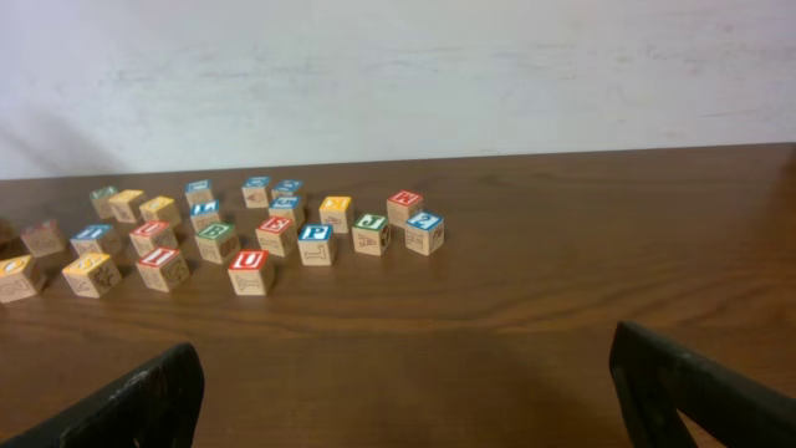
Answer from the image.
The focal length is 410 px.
> distance left right from fingers to the block located at (x=92, y=274) (inches)? Answer in a sentence.
The lateral shift required before the jaws line up with the block located at (x=92, y=274) is 11 in left.
> Range to the block located at (x=92, y=274) (inches)? Answer in a sentence.
The block located at (x=92, y=274) sits 15 in from the camera.
